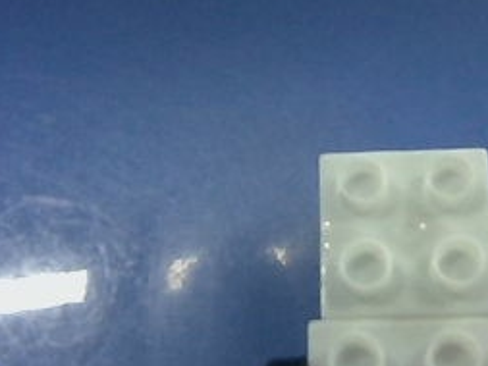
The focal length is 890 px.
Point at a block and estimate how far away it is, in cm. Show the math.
Pixel: (407, 216)
Endpoints: (412, 153), (412, 316)
Size in the image = 316 - 153 = 163 px
Physical size: about 3.0 cm
Distance from the camera = focal length * physical size / size in the image = 890 * 3.0 / 163 = 16.4 cm
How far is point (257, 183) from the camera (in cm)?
18.8
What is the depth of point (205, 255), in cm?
18.0
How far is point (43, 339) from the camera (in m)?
0.172
